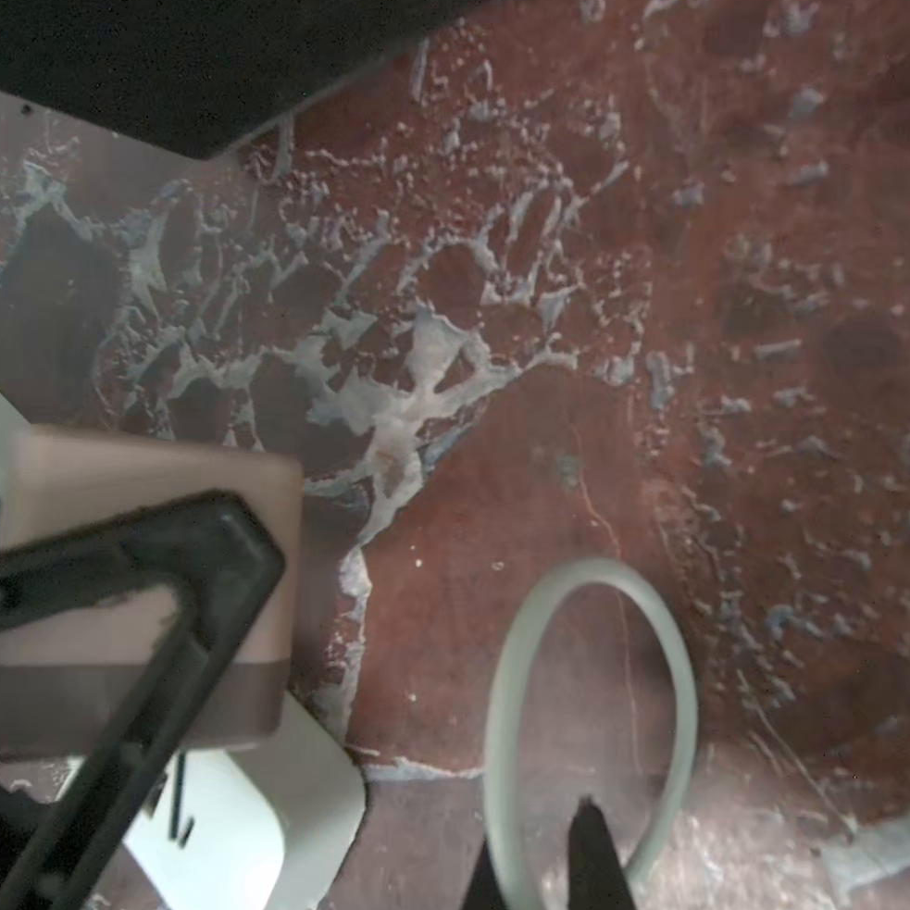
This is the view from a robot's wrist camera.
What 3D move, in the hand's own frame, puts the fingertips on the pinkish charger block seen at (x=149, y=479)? left: 59 millimetres, up: 46 millimetres and forward: 21 millimetres
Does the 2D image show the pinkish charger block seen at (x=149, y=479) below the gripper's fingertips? nope
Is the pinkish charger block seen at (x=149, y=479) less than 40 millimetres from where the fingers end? nope
